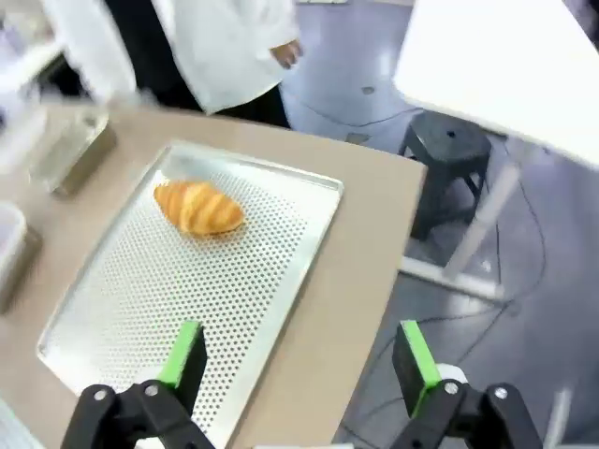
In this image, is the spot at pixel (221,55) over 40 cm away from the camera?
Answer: yes
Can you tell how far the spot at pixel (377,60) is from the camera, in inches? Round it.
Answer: 83 in
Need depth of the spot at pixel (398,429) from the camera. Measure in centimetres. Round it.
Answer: 103 cm
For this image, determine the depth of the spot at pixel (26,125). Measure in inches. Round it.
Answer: 27 in
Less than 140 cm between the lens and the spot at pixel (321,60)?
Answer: no
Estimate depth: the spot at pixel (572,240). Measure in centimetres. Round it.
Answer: 128 cm
